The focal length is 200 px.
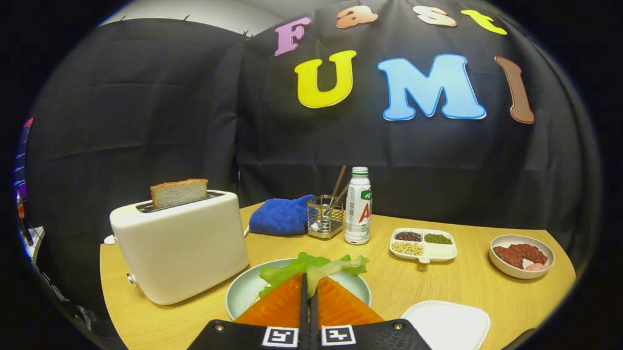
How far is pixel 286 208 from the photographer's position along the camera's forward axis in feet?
1.842

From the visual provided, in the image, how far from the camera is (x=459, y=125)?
0.496m

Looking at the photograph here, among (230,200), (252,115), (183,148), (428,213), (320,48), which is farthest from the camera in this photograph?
(252,115)

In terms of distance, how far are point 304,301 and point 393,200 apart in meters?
0.632

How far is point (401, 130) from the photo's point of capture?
616 mm

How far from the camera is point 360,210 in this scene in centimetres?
44.8

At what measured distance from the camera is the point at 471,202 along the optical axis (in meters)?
0.499

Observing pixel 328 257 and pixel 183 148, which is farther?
pixel 183 148

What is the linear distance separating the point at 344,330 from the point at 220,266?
0.977ft

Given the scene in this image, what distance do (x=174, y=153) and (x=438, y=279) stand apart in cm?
115.7

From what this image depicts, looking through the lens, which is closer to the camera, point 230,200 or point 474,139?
point 230,200

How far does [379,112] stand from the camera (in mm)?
656

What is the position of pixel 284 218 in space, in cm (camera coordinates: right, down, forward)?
(-7.2, 13.2, 52.2)

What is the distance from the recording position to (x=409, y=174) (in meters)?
0.614

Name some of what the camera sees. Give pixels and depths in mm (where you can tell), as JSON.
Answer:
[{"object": "wooden table", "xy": [465, 285], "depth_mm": 223}, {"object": "plate", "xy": [237, 297], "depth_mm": 231}, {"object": "toaster", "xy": [179, 245], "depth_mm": 220}, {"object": "greens", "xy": [314, 266]}]

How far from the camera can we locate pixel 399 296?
24.3 cm

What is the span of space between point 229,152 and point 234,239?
90.5 centimetres

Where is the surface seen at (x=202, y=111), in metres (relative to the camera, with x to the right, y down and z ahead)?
(-0.596, -0.420, 0.951)
